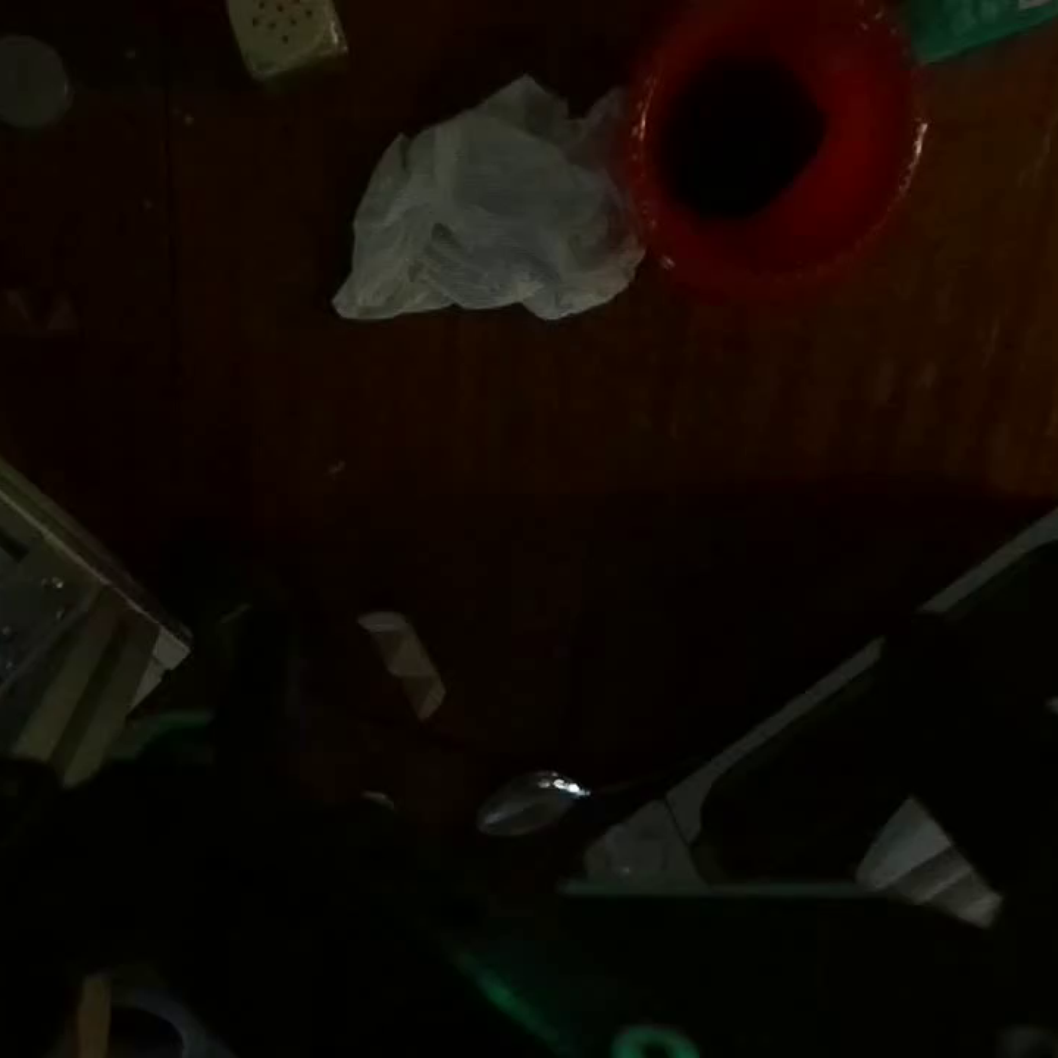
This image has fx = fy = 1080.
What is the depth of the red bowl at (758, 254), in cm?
53.5
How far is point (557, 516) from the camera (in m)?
0.630
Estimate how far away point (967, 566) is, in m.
0.650
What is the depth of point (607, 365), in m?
0.601
